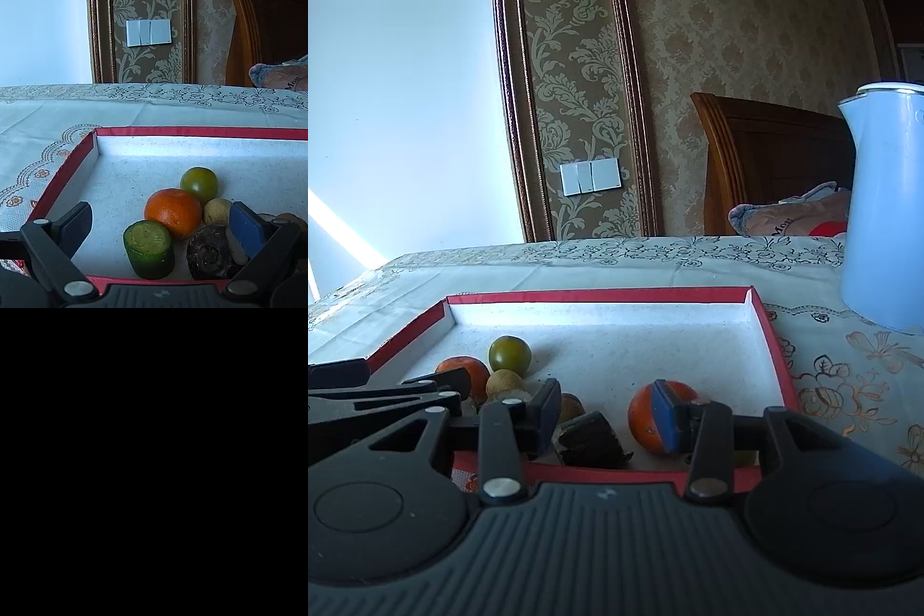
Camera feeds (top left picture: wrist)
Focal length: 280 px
estimated depth of the tray seen at x=67, y=178 (cm):
25.0
larger camera distance point x=45, y=65 or point x=194, y=67:
point x=194, y=67
depth reading for point x=167, y=249 (cm):
17.1
